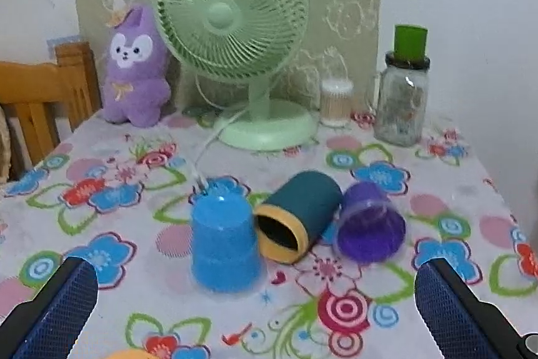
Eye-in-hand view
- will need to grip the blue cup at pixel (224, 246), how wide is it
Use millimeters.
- 57 mm.
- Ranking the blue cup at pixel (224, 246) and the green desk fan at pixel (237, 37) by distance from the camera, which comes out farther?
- The green desk fan.
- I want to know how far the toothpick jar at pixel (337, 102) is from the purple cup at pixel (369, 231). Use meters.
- 0.303 m.
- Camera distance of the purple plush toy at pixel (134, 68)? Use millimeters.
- 646 mm.
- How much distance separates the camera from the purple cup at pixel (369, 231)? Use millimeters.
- 395 mm.
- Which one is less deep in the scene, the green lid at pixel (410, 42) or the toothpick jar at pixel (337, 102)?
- The green lid.
